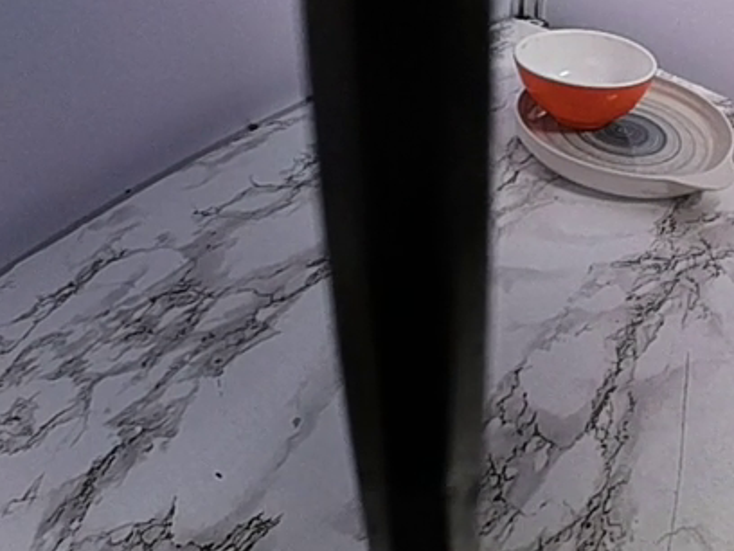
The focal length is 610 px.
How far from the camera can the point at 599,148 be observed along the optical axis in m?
0.448

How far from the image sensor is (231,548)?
26.7 cm

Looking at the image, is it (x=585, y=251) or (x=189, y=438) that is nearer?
(x=189, y=438)

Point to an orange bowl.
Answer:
(583, 72)

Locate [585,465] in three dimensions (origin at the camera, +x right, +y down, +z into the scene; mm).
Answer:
(106, 93, 275)

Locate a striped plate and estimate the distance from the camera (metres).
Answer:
[689, 150], 0.439 metres

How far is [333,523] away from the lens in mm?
272

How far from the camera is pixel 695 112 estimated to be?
0.472m

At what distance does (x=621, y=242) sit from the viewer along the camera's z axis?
0.384m

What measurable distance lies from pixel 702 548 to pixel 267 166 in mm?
418

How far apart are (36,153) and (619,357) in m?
0.466

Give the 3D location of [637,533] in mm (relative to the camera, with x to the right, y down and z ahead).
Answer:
(124, 120, 244)

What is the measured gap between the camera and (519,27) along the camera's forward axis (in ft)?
2.200

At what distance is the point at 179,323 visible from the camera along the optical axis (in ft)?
1.248

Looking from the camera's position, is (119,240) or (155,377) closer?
(155,377)

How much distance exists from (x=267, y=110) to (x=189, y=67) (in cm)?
10.1

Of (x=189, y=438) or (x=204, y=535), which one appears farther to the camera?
(x=189, y=438)

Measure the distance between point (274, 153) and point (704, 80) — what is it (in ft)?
1.593

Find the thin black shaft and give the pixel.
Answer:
(391, 303)

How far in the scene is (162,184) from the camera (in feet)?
1.639
